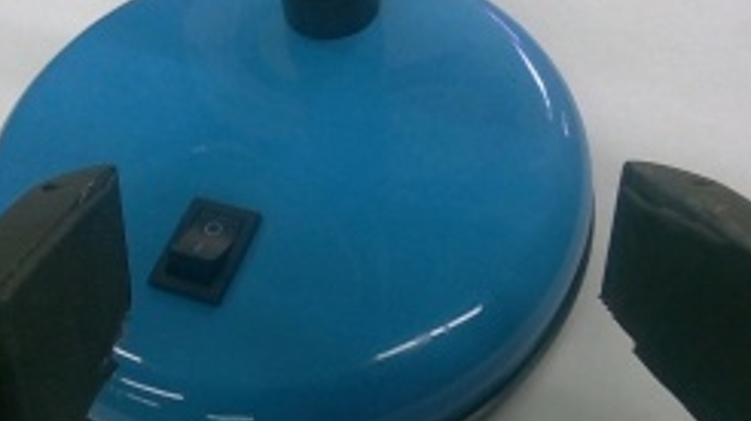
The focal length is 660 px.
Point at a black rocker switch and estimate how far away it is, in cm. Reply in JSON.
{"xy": [209, 239], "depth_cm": 12.5}
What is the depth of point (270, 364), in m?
0.11
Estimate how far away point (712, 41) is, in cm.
17.7
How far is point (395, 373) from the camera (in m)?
0.11
